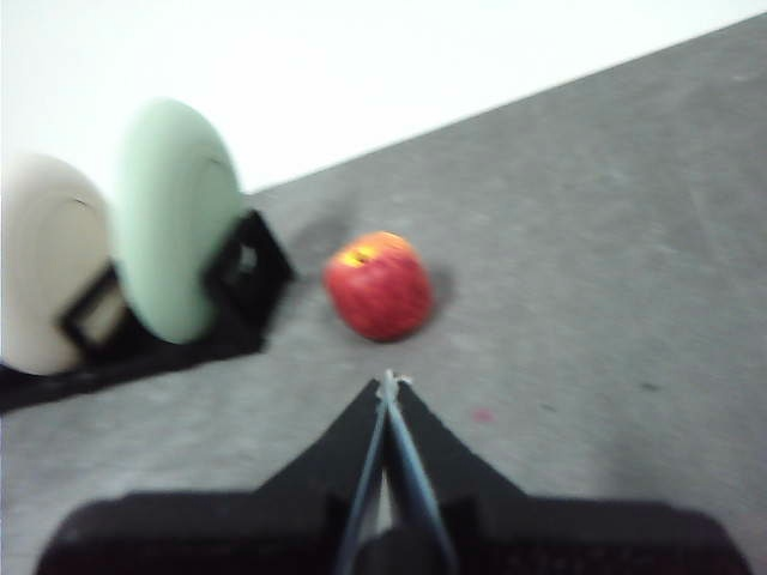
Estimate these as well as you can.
Q: Tell me how far the end effector's fingertips are from the green plate located at (176, 206).
A. 212 mm
B. 310 mm
A: B
Q: If the gripper were to line up with the apple, would it shift left or right?
A. right
B. left
A: B
Q: In gripper-forward terms, how far away is the apple from the tips?
A. 438 mm
B. 859 mm
C. 224 mm
D. 1685 mm
A: C
